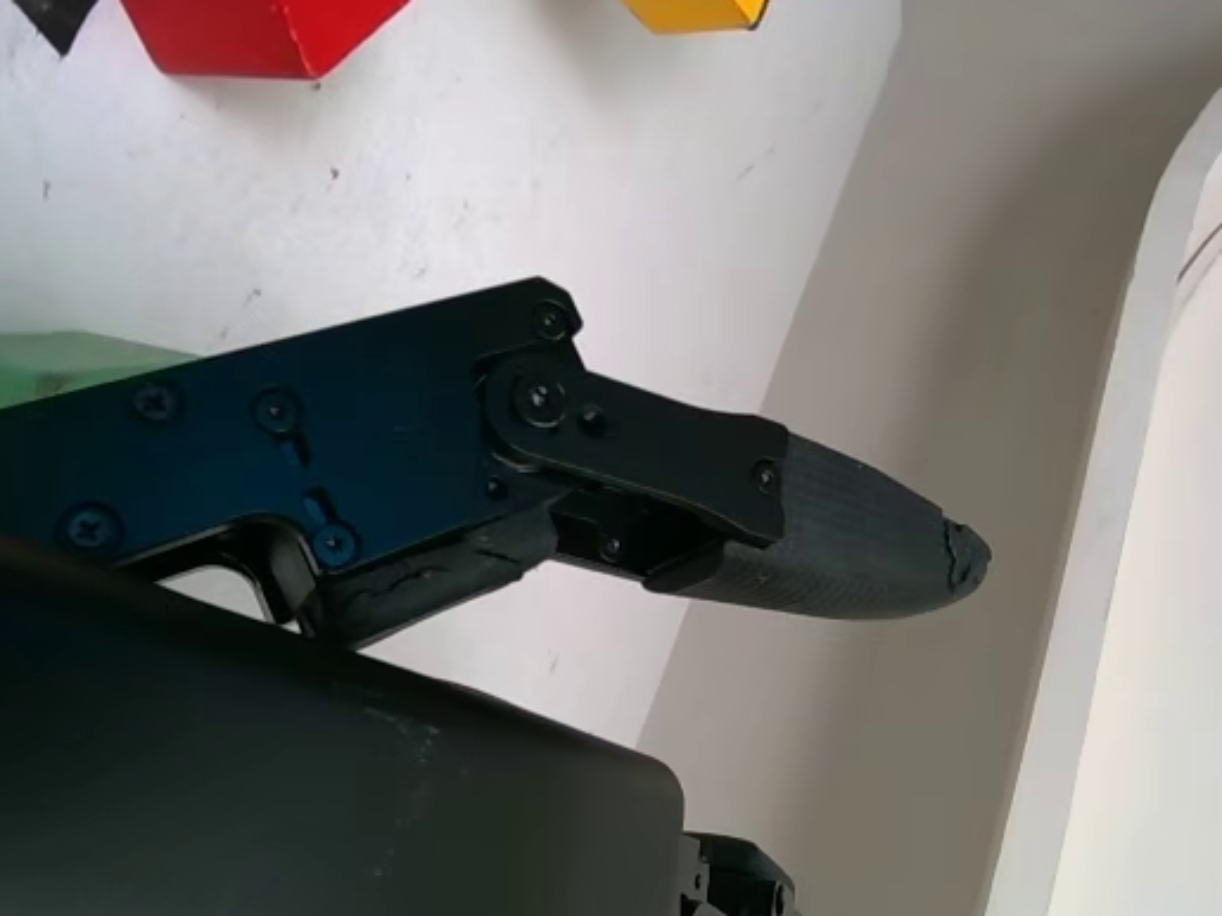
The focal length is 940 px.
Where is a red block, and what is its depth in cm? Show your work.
Location: (281, 22)
Opposite edges: (134, 21), (383, 21)
Span in the image = 383 - 134 = 249 px
Actual span ~ 5.7 cm
Distance = focal length * actual span / span in the image = 940 * 5.7 / 249 = 21.5 cm
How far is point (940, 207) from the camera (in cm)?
84.7
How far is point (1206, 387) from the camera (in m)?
0.891
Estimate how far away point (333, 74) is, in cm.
27.5
